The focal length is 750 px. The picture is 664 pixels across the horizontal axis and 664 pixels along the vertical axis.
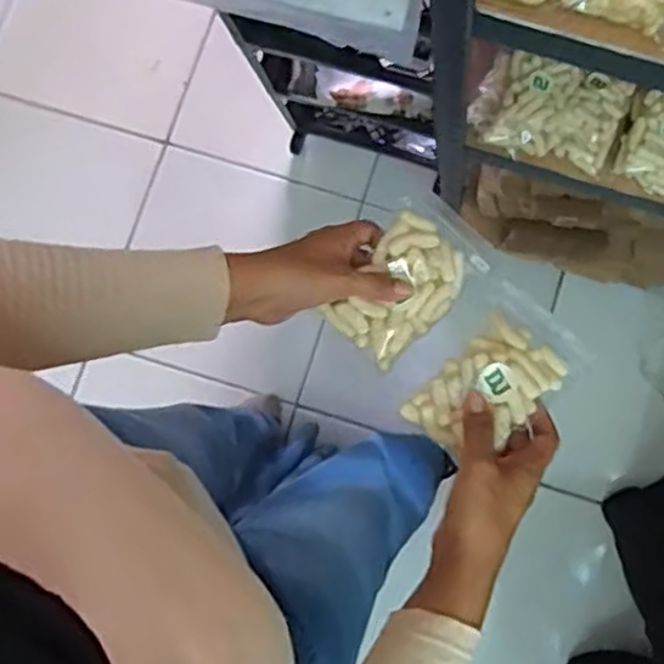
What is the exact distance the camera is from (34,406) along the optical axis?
326mm

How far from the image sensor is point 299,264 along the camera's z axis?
1.802 ft

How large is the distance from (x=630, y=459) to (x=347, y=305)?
0.881 m

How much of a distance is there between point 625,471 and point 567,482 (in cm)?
10.4

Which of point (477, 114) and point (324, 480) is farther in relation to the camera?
point (324, 480)

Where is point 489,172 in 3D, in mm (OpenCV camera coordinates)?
(229, -233, 1049)

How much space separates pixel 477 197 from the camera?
110.2 cm

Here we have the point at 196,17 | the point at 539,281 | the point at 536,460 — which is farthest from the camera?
the point at 196,17

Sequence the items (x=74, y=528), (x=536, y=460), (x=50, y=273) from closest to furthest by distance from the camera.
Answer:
1. (x=74, y=528)
2. (x=50, y=273)
3. (x=536, y=460)

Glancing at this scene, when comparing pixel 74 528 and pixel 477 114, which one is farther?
pixel 477 114

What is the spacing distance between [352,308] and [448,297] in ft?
0.258

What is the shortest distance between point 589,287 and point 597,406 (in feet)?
0.692

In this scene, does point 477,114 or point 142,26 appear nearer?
point 477,114

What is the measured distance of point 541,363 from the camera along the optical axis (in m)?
0.569

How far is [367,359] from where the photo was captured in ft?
4.530

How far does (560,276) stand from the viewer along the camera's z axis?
1264 mm

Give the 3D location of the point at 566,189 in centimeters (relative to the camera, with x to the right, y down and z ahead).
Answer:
(33.2, -20.3, 101.3)

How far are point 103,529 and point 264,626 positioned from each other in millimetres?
82

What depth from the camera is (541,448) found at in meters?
0.547

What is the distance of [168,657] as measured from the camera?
289mm

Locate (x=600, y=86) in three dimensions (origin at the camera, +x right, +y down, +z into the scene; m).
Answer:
(0.314, -0.288, 0.823)

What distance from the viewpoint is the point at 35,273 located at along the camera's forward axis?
46.9 centimetres

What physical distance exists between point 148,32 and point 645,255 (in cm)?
100.8
